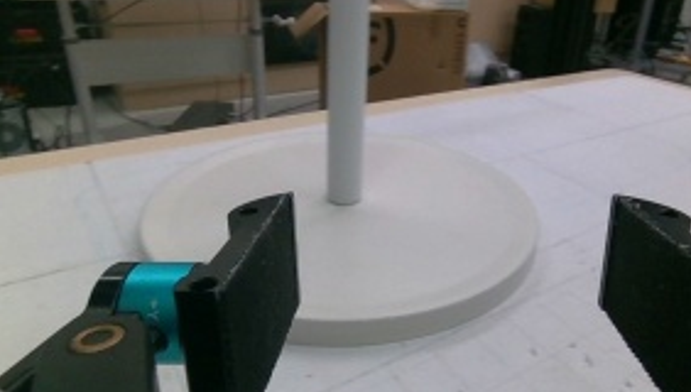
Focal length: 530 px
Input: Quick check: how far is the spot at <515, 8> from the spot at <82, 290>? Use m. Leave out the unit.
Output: 3.30
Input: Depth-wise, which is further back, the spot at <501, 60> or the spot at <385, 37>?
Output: spot at <501, 60>
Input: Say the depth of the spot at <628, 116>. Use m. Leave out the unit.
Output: 0.47
